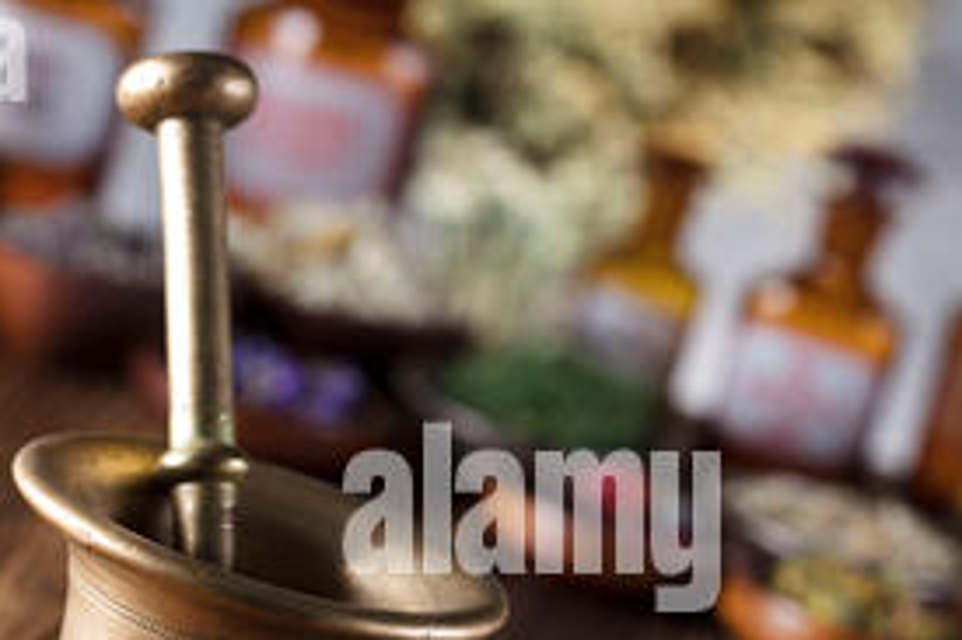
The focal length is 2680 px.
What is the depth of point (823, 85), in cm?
127.0
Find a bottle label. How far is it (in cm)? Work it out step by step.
Pixel: (316, 131)
Edges: (232, 134), (404, 134)
Apparent size = 404 - 232 = 172 px
Actual size: about 6.5 cm
Distance = focal length * actual size / apparent size = 2680 * 6.5 / 172 = 101.3 cm
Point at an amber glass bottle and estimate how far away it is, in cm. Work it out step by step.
Pixel: (820, 337)
Edges: (778, 466), (879, 148)
Apparent size = sqrt((879 - 778)^2 + (466 - 148)^2) = 334 px
Actual size: about 12.6 cm
Distance = focal length * actual size / apparent size = 2680 * 12.6 / 334 = 101.1 cm
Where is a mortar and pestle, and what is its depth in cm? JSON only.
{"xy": [204, 634], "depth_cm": 52.7}
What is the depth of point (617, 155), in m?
1.272
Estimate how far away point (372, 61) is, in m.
1.011
